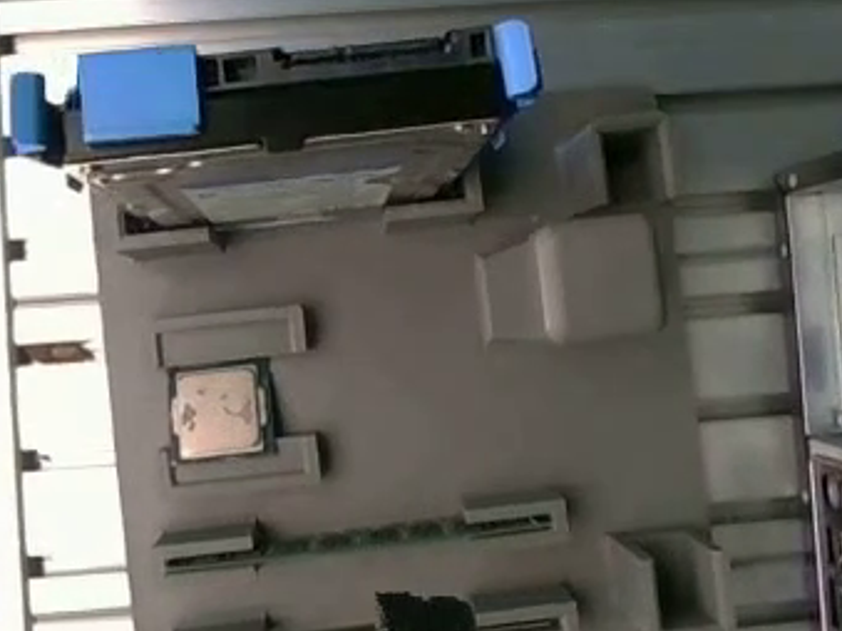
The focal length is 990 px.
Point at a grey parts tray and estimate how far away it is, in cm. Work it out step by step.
Pixel: (473, 401)
Edges: (116, 421), (686, 356)
Apparent size = sqrt((686 - 116)^2 + (421 - 356)^2) = 574 px
Actual size: about 21.5 cm
Distance from the camera = focal length * actual size / apparent size = 990 * 21.5 / 574 = 37.1 cm
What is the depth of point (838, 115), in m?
0.383
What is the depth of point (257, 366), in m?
0.362
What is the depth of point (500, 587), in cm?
36.4
